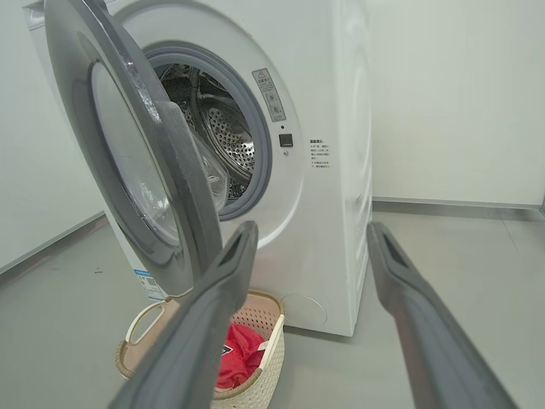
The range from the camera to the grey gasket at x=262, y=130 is 48.5 centimetres.
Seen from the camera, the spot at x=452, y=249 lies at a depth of 85.9 centimetres.
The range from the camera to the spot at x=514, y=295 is 63.9 centimetres.
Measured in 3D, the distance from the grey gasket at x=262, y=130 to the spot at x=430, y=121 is 72.8 centimetres.
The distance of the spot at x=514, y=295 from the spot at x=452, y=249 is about 23.8 centimetres.
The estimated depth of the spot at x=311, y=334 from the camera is 66.0 centimetres.
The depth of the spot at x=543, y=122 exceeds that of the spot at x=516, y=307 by 18.9 centimetres.
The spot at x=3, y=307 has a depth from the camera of 100.4 centimetres.
